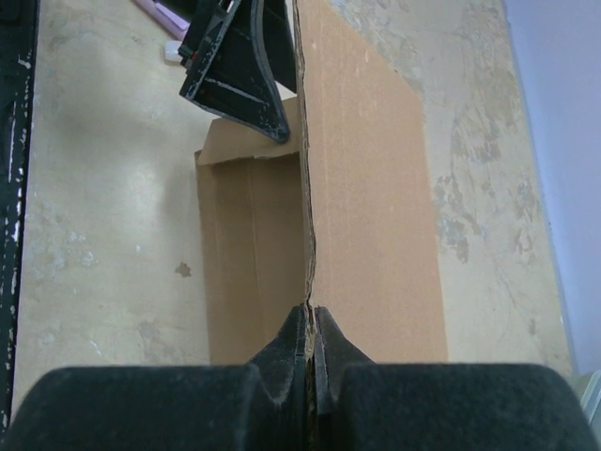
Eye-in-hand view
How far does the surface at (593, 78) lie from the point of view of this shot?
Estimated at 61.6 centimeters.
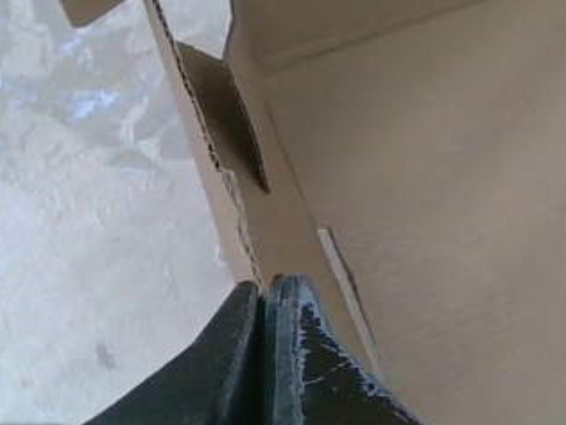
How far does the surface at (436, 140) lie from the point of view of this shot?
Estimated at 28.4 centimeters.
